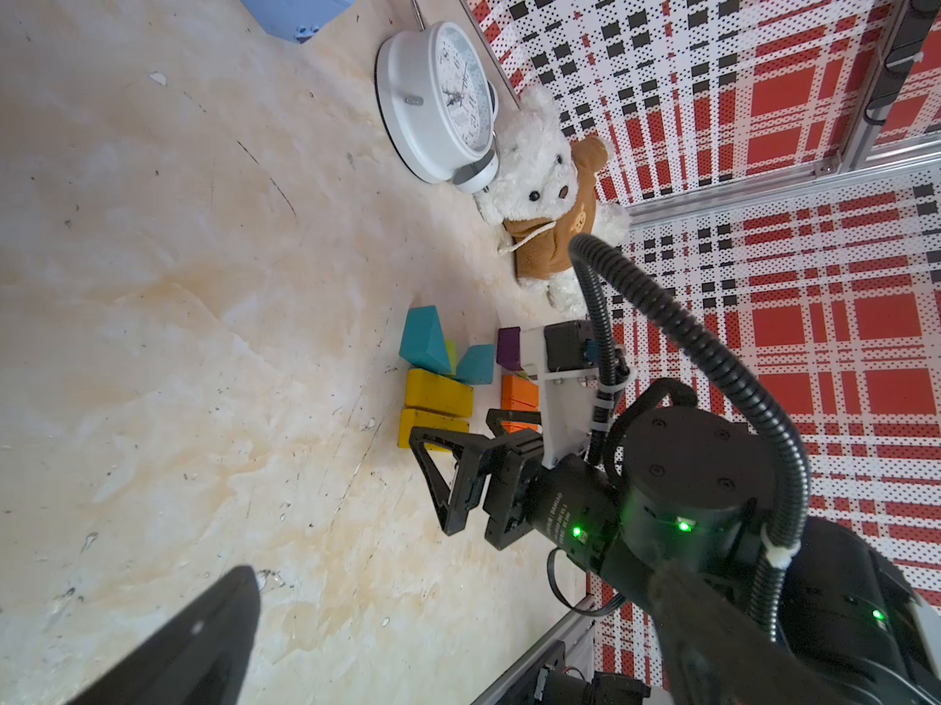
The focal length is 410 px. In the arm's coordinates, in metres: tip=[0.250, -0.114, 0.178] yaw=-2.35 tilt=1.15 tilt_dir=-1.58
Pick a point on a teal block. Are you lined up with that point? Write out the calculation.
Teal block: pixel (422, 340)
Spot straight below the gripper: (135, 527)
Error right in the image ≈ 0.173 m
Error up in the image ≈ 0.116 m
Image right, in the arm's axes = (cos(yaw), sin(yaw)) = (cos(-2.35), sin(-2.35)) = (-0.703, -0.711)
Image up, in the arm's axes = (-sin(yaw), cos(yaw)) = (0.711, -0.703)
Move = error right · image right + error up · image up = 0.173 · (-0.703, -0.711) + 0.116 · (0.711, -0.703) = (-0.039, -0.205) m
New position = tip + move = (0.250, -0.114) + (-0.039, -0.205) = (0.211, -0.319) m
Length of the move = √((-0.039)² + (-0.205)²) = 0.209 m
Lined up (within 0.02 m)? 0.209 ≥ 0.02, so no
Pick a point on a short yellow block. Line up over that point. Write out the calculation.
Short yellow block: pixel (434, 393)
Spot straight below the gripper: (135, 527)
Error right in the image ≈ 0.204 m
Error up in the image ≈ 0.079 m
Image right, in the arm's axes = (cos(yaw), sin(yaw)) = (cos(-2.35), sin(-2.35)) = (-0.703, -0.711)
Image up, in the arm's axes = (-sin(yaw), cos(yaw)) = (0.711, -0.703)
Move = error right · image right + error up · image up = 0.204 · (-0.703, -0.711) + 0.079 · (0.711, -0.703) = (-0.087, -0.201) m
New position = tip + move = (0.250, -0.114) + (-0.087, -0.201) = (0.163, -0.315) m
Length of the move = √((-0.087)² + (-0.201)²) = 0.219 m
Lined up before the move (within 0.02 m)? 0.219 ≥ 0.02, so no
